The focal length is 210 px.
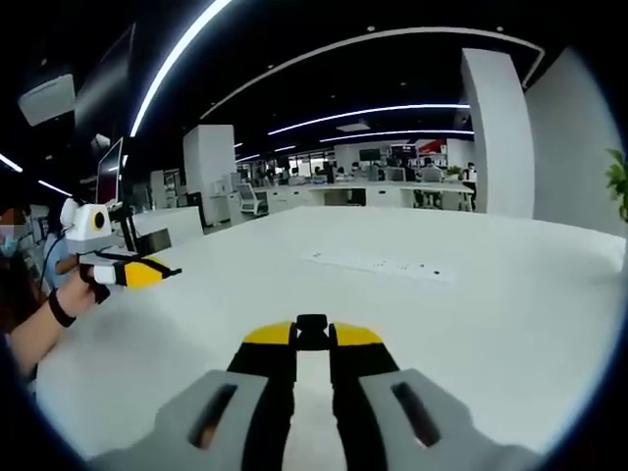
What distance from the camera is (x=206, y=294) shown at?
0.977 ft

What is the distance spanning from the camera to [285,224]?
73.0 centimetres

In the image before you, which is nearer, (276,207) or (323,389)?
(323,389)

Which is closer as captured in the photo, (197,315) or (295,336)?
(295,336)

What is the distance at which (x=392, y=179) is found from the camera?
149.20 inches

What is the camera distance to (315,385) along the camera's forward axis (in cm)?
14.2

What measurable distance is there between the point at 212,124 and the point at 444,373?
5562 millimetres

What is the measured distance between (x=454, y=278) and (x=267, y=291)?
11.50 inches

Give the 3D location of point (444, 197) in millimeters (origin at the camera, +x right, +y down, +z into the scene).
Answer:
(2603, -758, 3487)

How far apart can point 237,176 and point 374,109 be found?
3282 millimetres

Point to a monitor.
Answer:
(107,170)

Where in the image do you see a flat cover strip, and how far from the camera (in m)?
[378,263], 0.355 m

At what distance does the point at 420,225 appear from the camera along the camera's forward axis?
0.558 m

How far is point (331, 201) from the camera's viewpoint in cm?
306.3

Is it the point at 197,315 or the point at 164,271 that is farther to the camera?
the point at 197,315

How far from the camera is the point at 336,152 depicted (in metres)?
4.605

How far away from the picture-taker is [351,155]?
4.615 meters

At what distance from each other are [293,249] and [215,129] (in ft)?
16.726

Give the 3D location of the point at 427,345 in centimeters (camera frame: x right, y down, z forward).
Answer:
(11.3, 10.8, 16.1)
